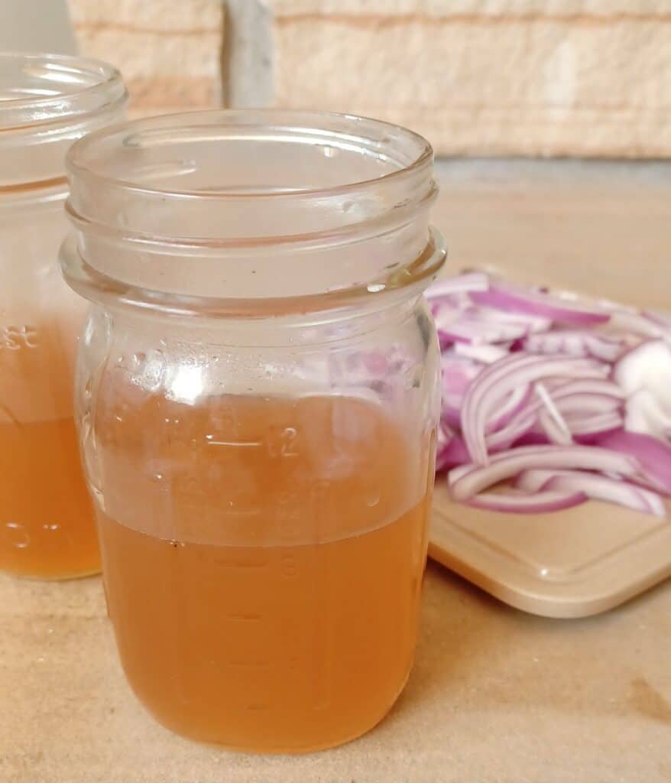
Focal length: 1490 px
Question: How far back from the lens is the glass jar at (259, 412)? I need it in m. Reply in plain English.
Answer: The camera depth at the glass jar at (259, 412) is 0.338m.

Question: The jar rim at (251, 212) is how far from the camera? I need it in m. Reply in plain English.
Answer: The camera is separated from the jar rim at (251, 212) by 0.333m.

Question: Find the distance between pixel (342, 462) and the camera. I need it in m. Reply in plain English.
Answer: Seen from the camera, pixel (342, 462) lies at a depth of 0.327m.

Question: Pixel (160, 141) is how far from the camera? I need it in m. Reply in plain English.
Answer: Pixel (160, 141) appears at a camera distance of 0.348m.

